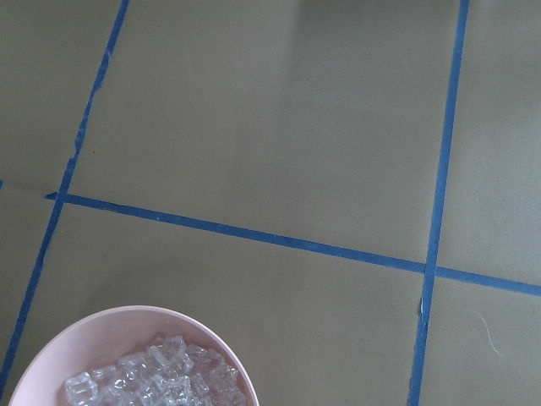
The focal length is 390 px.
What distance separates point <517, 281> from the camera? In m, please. 0.390 m from the camera.
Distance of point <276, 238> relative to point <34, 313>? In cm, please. It's about 26.6 cm.
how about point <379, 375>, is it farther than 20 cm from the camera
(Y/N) Y
